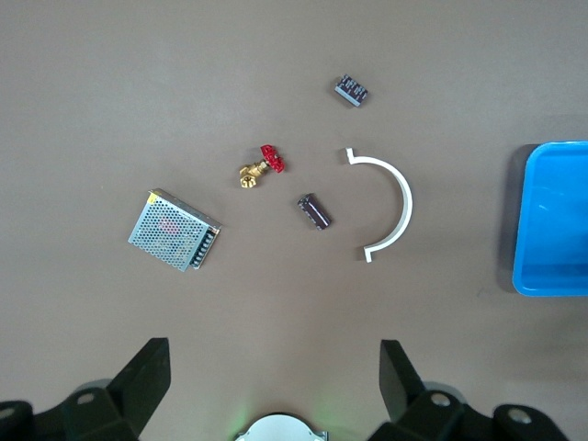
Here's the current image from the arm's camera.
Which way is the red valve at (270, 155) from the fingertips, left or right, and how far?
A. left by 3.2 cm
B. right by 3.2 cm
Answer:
A. left by 3.2 cm
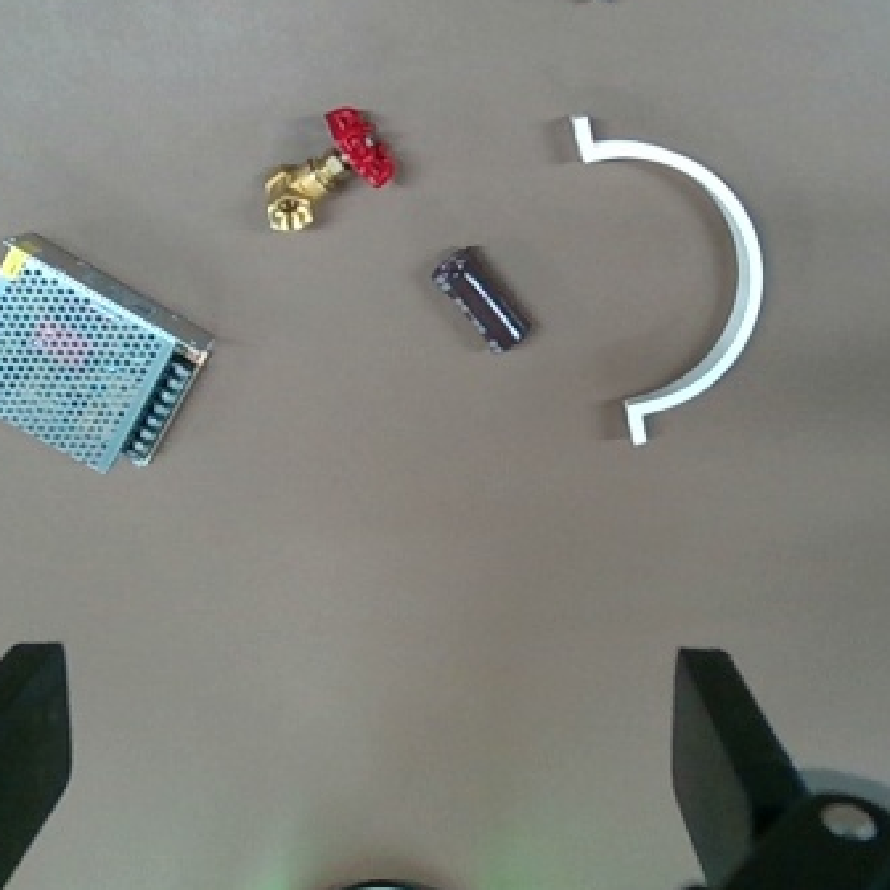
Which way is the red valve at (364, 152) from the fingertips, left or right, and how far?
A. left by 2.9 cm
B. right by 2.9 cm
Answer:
A. left by 2.9 cm
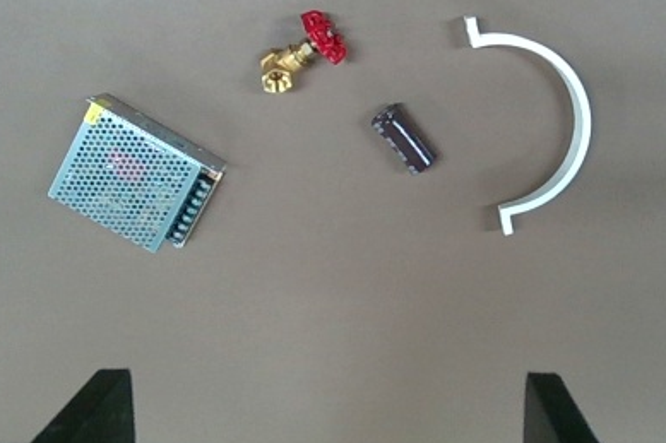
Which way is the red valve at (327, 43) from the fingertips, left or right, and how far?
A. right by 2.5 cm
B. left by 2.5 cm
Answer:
B. left by 2.5 cm
